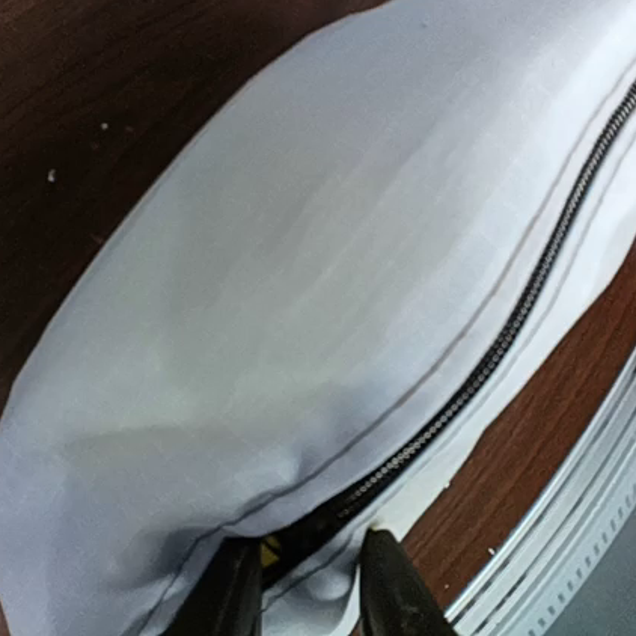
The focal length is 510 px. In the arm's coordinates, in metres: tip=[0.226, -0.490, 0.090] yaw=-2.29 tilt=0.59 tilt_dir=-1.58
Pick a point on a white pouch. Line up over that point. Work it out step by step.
White pouch: at (300, 333)
Where the gripper would land: (310, 552)
Gap right in the picture: about -0.012 m
Gap up in the picture: about 0.048 m
Picture right, in the arm's axes = (cos(yaw), sin(yaw)) = (cos(-2.29), sin(-2.29)) = (-0.659, -0.752)
Picture up, in the arm's axes = (-sin(yaw), cos(yaw)) = (0.752, -0.659)
Move = gap right * picture right + gap up * picture up = -0.012 * (-0.659, -0.752) + 0.048 * (0.752, -0.659) = (0.044, -0.023) m
New position = tip + move = (0.226, -0.490) + (0.044, -0.023) = (0.270, -0.513) m
Distance to move = sqrt(0.044^2 + (-0.023)^2) = 0.050 m
Lined up to begin with (within 0.02 m)? 0.050 >= 0.02, so no
